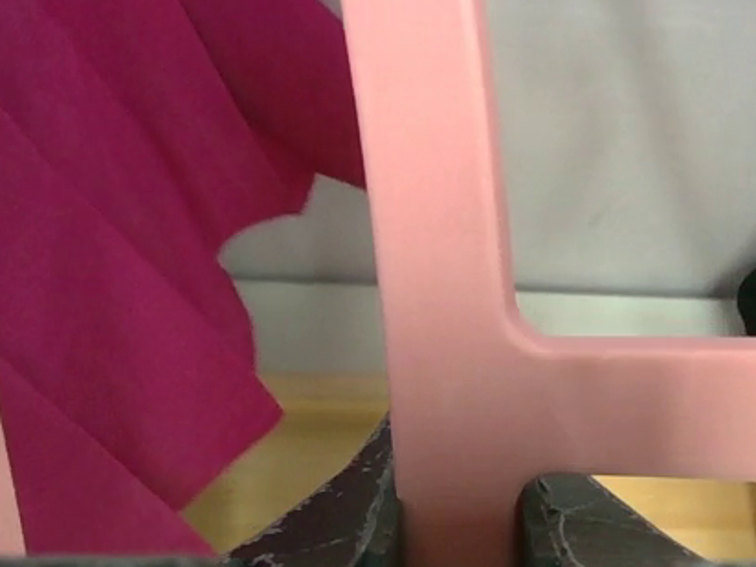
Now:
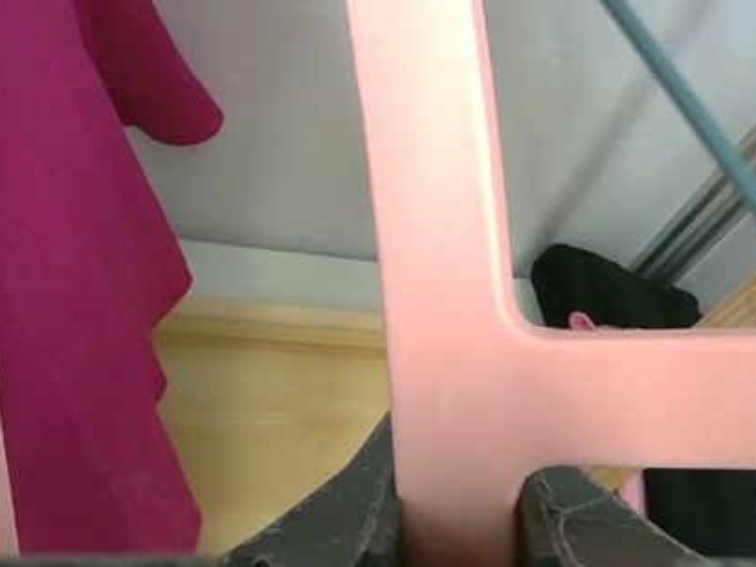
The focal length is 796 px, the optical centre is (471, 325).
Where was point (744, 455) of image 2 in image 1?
moved
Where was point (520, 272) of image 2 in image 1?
[722, 292]
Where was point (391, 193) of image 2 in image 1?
moved
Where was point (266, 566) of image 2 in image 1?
on the gripper
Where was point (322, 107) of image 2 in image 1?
hidden
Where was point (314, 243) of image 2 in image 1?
hidden
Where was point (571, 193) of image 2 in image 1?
out of view
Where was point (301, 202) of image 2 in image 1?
hidden
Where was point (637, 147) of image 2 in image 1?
out of view
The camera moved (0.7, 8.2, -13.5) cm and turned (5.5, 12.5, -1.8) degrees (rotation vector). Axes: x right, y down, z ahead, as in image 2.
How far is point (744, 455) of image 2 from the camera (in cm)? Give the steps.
Match in image 1: it moved, so can't triangulate
Depth by eye ≈ 9.8 cm
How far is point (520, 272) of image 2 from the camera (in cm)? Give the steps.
Match in image 1: (722, 292)
Lens distortion: small
Without the rotation = (722, 292) rotated by (-5.5, -12.5, 1.8) degrees = (540, 373)
Parallax in y = 373 - 272 = 101 px
Pixels from centre = 373 - 325 = 48 px
Depth = (focal length * move down - pixels from centre * move ahead) / parallax = (796 * 8.2 - 48 * (-13.5)) / 101 = (6527.2 - (-648)) / 101 = 7175.2 / 101 = 71.0 cm
